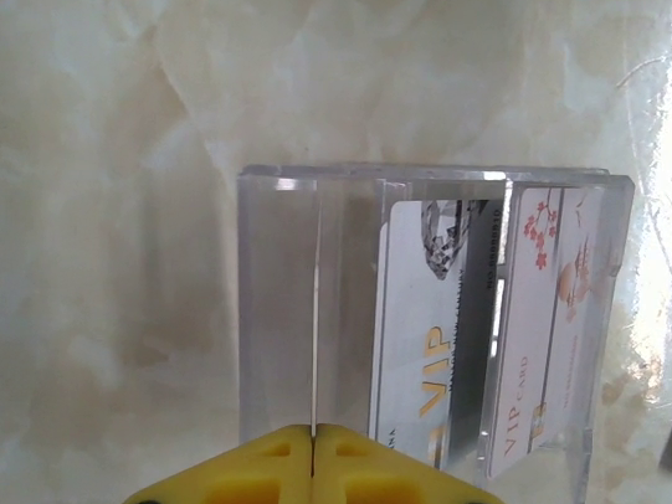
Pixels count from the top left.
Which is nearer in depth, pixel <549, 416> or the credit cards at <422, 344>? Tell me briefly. Going with the credit cards at <422, 344>.
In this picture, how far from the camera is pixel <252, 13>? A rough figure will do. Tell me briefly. I'd say 7 inches.
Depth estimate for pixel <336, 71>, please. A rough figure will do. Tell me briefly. 7 inches.
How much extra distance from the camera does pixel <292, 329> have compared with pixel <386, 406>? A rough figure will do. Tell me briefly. By about 2 inches.
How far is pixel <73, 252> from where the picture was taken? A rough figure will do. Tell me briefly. Close to 7 inches.
